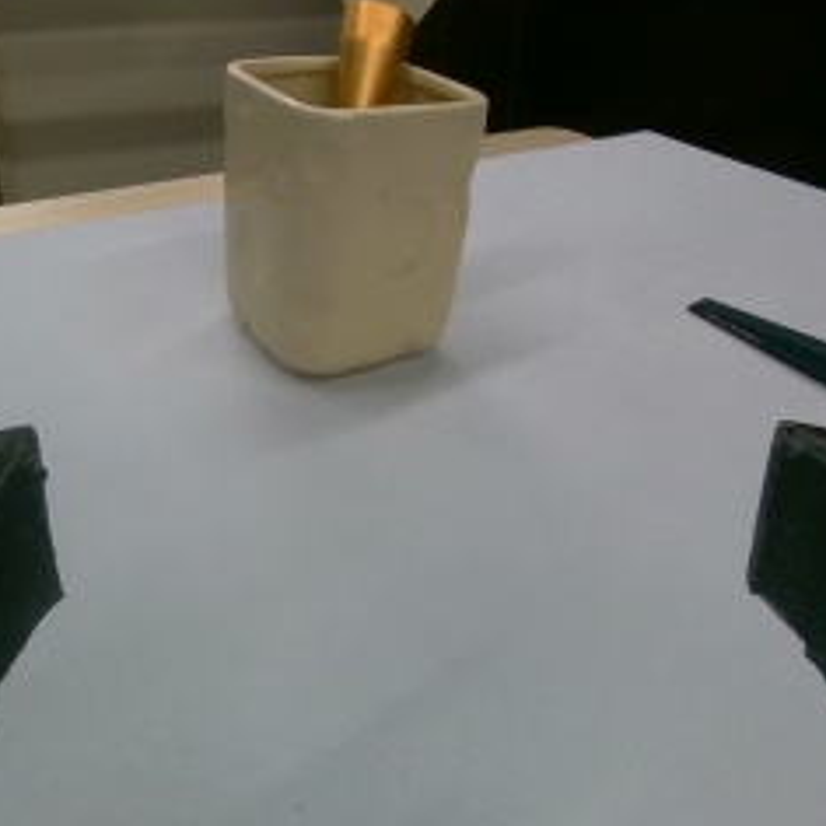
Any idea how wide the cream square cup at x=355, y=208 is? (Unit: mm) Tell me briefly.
94 mm or so.
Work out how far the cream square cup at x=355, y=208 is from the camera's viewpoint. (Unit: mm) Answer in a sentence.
I'd say 265 mm.
